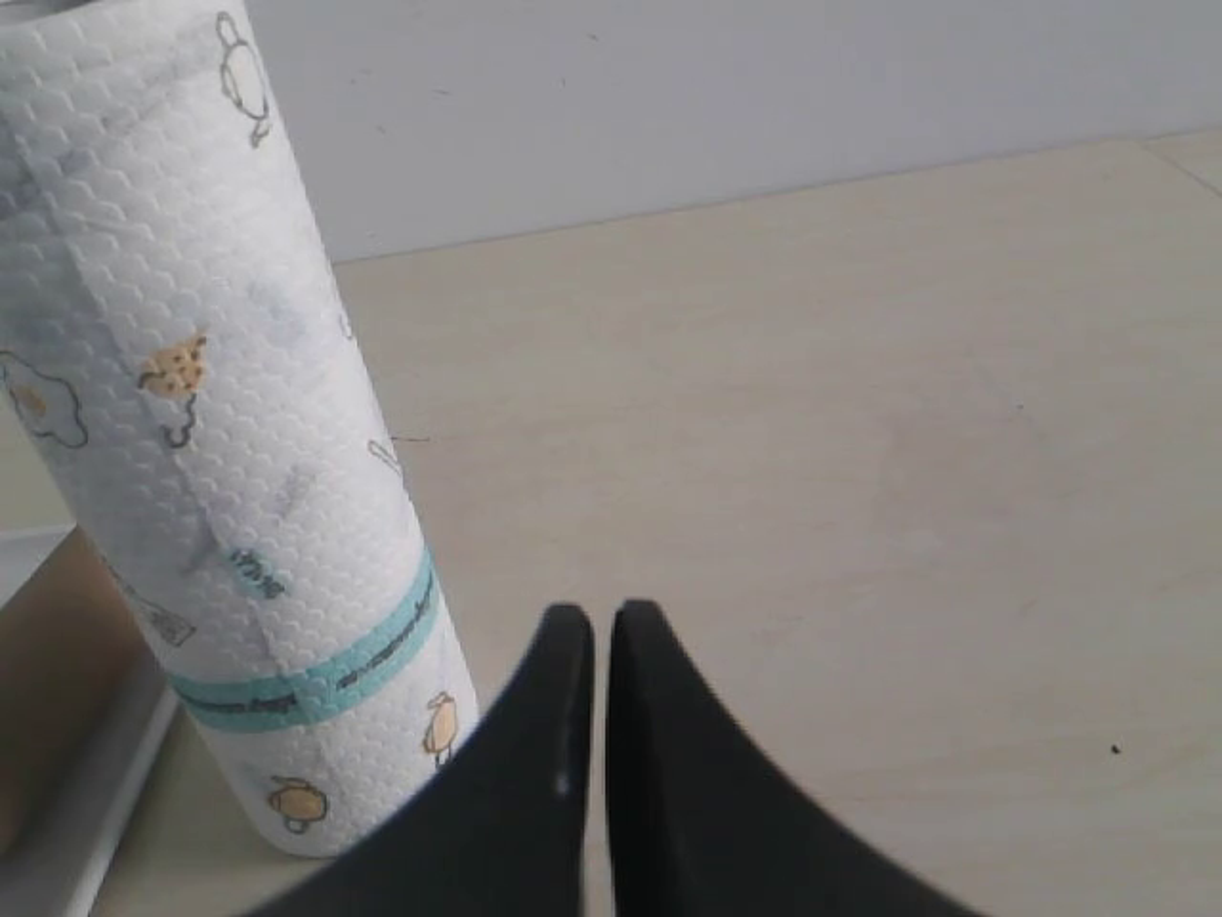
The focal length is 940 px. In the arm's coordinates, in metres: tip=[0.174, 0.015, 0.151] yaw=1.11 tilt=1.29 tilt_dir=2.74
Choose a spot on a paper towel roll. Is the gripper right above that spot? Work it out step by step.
Paper towel roll: pixel (184, 373)
Going straight down, the gripper lands: below the picture
Gap right in the picture ≈ -0.095 m
Gap up in the picture ≈ 0.097 m
Picture right, in the arm's axes = (cos(yaw), sin(yaw)) = (cos(1.11), sin(1.11)) = (0.445, 0.896)
Picture up, in the arm's axes = (-sin(yaw), cos(yaw)) = (-0.896, 0.445)
Move = gap right × picture right + gap up × picture up = -0.095 × (0.445, 0.896) + 0.097 × (-0.896, 0.445) = (-0.129, -0.042) m
Goal = tip + move = (0.174, 0.015) + (-0.129, -0.042) = (0.045, -0.027) m
Length of the move = √((-0.129)² + (-0.042)²) = 0.136 m
Lined up (within 0.02 m)? 0.136 ≥ 0.02, so no
